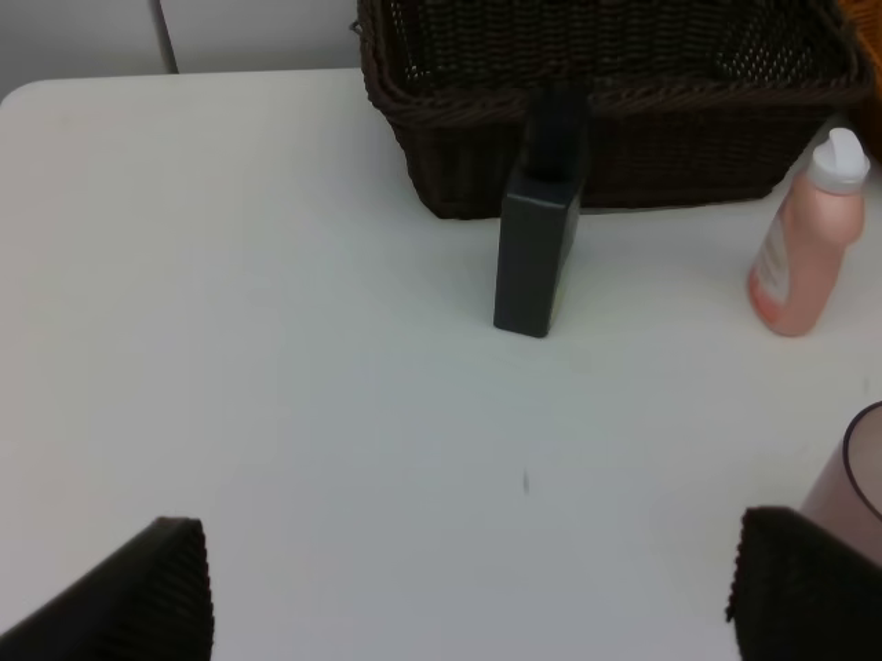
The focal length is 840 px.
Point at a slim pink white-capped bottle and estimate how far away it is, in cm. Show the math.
Location: (791, 281)
Edge pixels: (777, 213), (845, 247)
Size in the image = √((845 − 777)² + (247 − 213)²) = 76 px
True size ≈ 4.1 cm
Depth = focal length × true size ÷ size in the image = 840 × 4.1 ÷ 76 = 45.3 cm
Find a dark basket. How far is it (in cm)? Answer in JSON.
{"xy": [711, 92], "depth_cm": 47.0}
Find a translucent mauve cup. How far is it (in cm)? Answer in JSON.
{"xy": [844, 503], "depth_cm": 32.9}
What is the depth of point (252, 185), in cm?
56.9
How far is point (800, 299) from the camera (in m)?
0.464
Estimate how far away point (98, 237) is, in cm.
53.4
